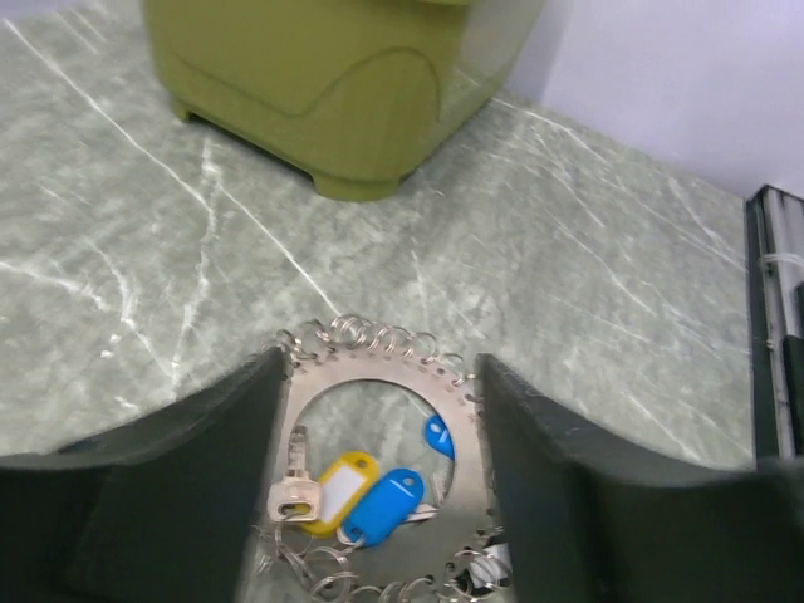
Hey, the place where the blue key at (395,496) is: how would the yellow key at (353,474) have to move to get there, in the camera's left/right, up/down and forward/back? 2.1cm right, 0.9cm down, 0.6cm back
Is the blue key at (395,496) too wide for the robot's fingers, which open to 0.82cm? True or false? true
